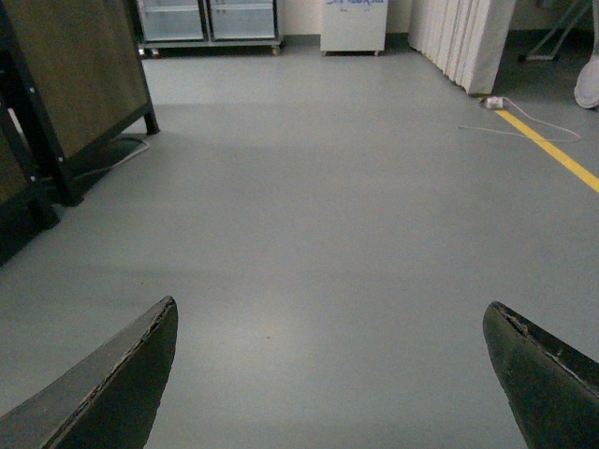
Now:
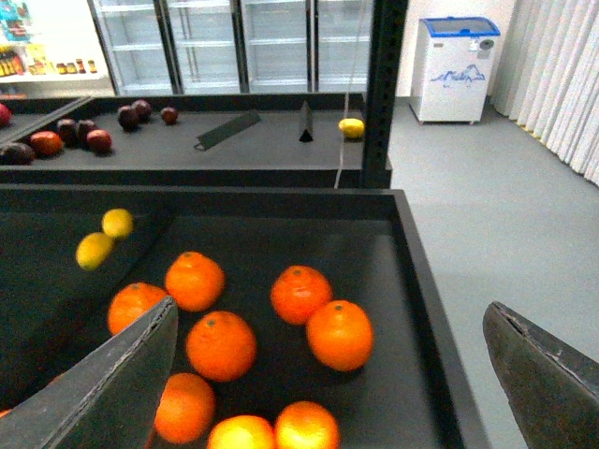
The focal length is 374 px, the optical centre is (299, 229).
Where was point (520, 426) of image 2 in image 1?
on the gripper
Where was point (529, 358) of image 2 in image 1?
on the gripper
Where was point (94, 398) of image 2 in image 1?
on the gripper
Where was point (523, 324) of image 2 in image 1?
on the gripper
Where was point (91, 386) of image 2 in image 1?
on the gripper
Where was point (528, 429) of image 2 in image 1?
on the gripper
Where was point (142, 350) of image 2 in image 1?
on the gripper
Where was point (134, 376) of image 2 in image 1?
on the gripper
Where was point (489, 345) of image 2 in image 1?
on the gripper
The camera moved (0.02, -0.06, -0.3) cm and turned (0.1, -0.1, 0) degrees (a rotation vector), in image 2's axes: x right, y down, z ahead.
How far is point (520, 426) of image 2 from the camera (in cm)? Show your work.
Match in image 1: it moves with the camera, so can't triangulate
Depth by eye ~ 8.6 cm
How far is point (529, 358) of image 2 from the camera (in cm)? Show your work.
Match in image 1: it moves with the camera, so can't triangulate
Depth by eye ~ 8.2 cm
